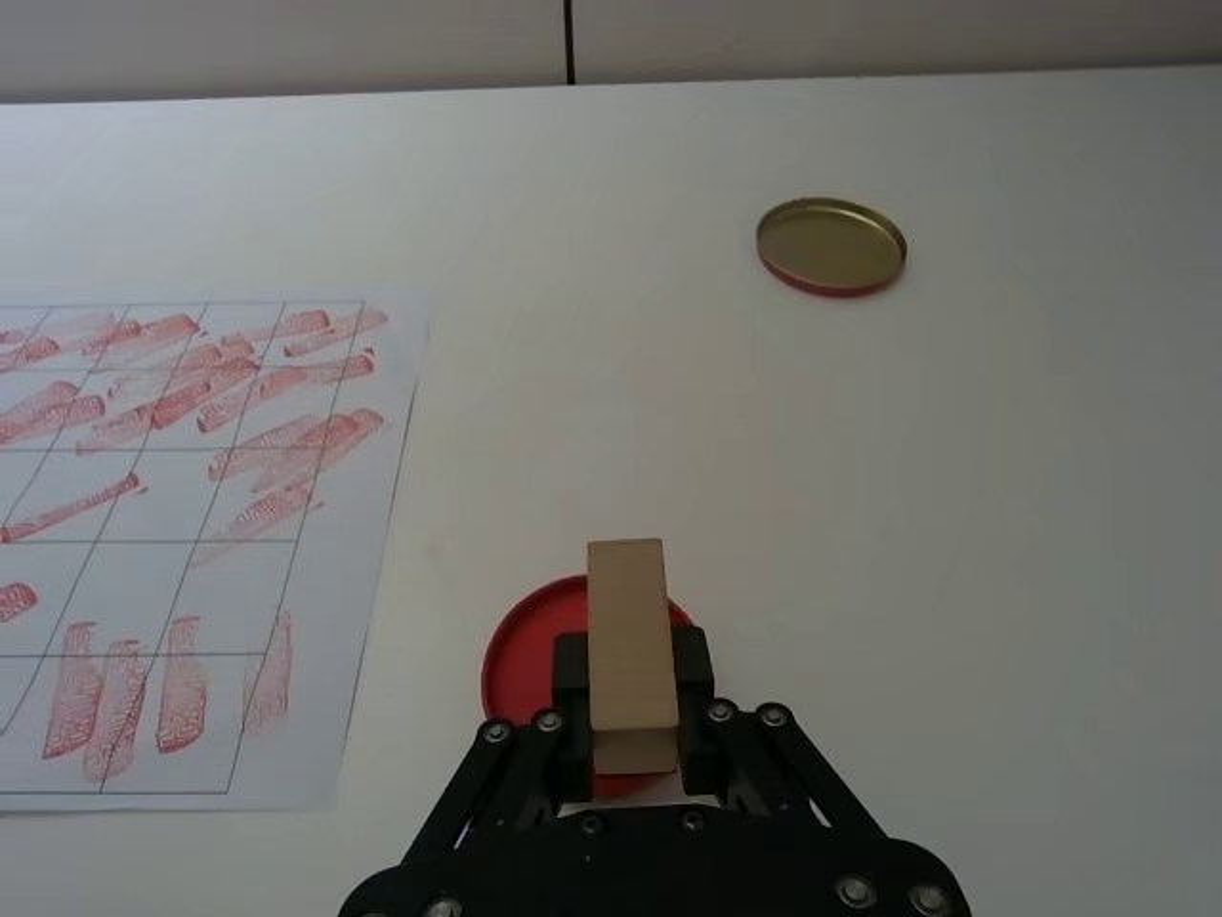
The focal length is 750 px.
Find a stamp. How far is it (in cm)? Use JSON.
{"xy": [629, 619], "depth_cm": 16.4}
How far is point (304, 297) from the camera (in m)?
0.319
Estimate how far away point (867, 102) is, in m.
0.414
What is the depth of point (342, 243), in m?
0.339
